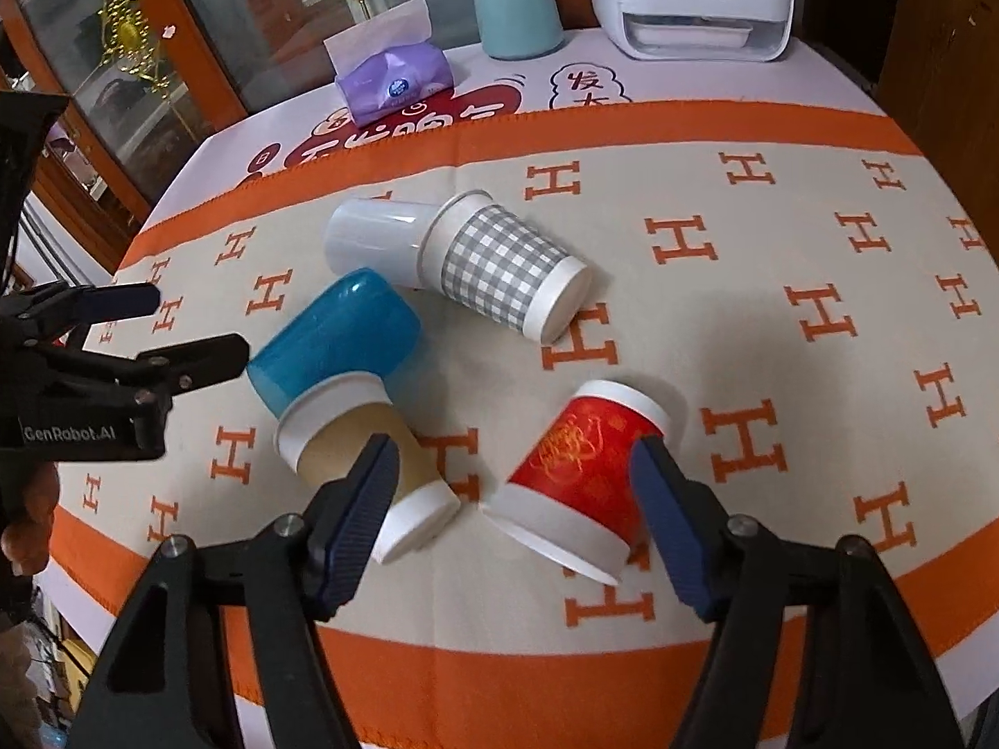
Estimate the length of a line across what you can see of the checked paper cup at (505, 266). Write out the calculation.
Real size ≈ 5.7 cm
Endpoints: (481, 314), (527, 224)
Apparent size = √((527 - 481)² + (314 - 224)²) = 101 px
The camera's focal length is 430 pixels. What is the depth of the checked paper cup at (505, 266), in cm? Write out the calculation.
Distance from the camera = focal length × real size / apparent size = 430 × 5.7 / 101 = 24.3 cm
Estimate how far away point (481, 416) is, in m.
0.243
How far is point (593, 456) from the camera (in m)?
0.162
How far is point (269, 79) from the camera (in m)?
0.588
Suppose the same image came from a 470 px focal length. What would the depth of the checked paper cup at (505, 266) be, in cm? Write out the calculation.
Distance from the camera = focal length × real size / apparent size = 470 × 5.7 / 101 = 26.5 cm
